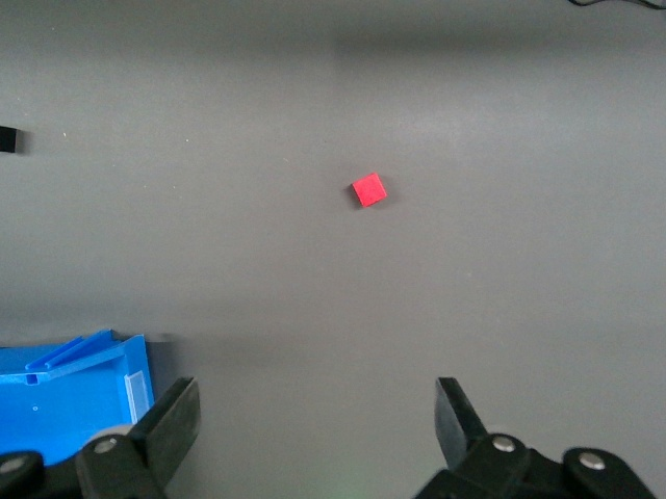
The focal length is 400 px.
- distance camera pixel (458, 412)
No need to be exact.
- Roughly 12 centimetres from the viewpoint.
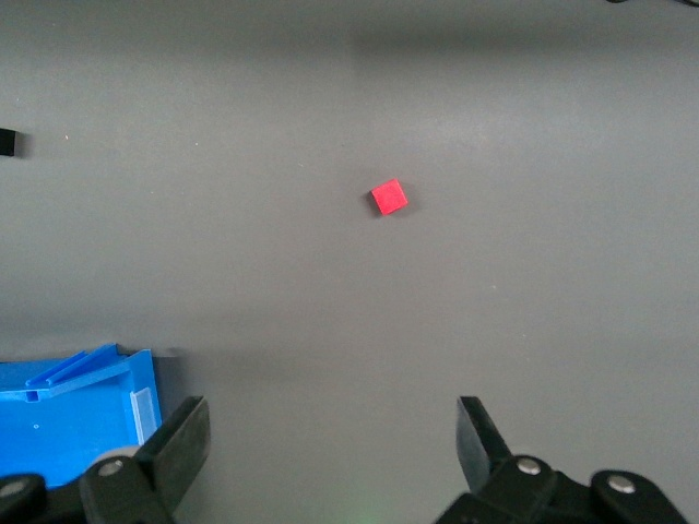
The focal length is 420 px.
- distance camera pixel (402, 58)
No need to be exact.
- Roughly 54 centimetres from the viewpoint.
